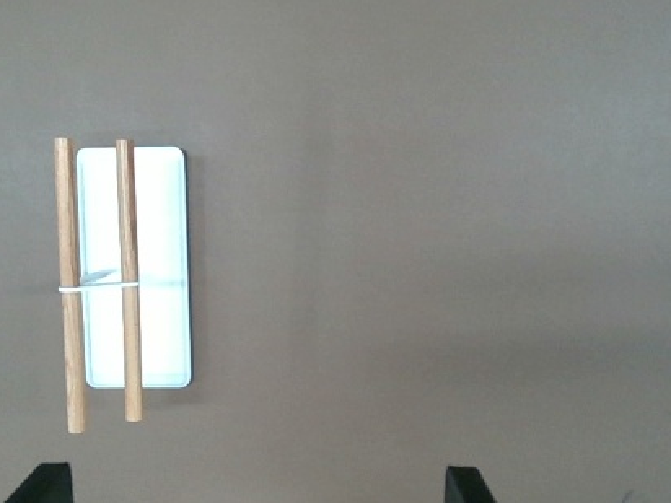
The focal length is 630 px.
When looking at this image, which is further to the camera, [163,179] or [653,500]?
[653,500]

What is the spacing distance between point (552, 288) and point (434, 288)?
0.393 feet

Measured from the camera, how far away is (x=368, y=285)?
63.9cm

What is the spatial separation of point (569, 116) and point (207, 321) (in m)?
0.41

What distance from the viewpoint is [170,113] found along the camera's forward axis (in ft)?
2.04

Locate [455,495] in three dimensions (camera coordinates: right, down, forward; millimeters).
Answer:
(26, 54, 140)

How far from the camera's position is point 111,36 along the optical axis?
2.015 ft

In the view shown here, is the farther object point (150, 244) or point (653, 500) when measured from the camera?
point (653, 500)

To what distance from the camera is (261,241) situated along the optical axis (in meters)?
0.63

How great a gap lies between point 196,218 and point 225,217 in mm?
30

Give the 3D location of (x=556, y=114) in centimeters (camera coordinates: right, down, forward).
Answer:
(21.7, -13.5, 63.7)

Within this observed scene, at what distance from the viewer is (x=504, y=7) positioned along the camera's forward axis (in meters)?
0.63

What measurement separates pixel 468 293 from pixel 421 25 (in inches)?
10.60

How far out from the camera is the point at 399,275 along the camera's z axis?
0.64 m

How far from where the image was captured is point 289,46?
0.62 metres

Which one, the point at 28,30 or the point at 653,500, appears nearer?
the point at 28,30

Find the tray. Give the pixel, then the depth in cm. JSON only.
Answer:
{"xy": [158, 275], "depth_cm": 62.1}

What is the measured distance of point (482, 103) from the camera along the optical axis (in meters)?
0.63
